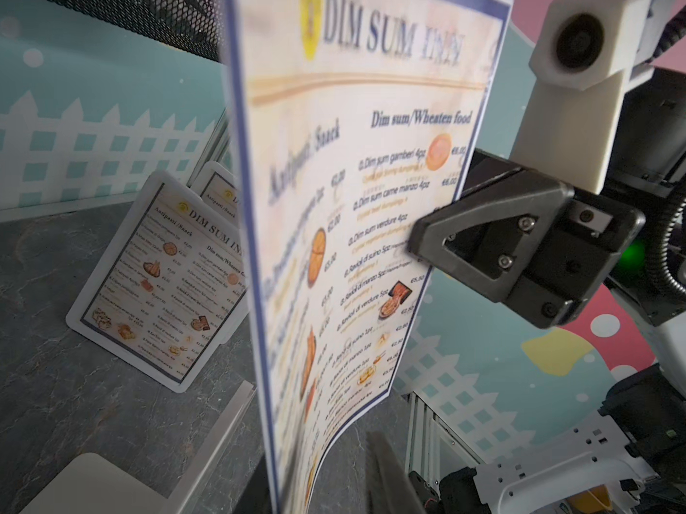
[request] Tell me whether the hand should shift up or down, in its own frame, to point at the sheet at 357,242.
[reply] Up
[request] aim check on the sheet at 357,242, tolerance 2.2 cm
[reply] Nope
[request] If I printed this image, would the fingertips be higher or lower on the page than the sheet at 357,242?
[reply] Lower
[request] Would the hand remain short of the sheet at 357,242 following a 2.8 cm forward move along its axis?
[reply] Yep
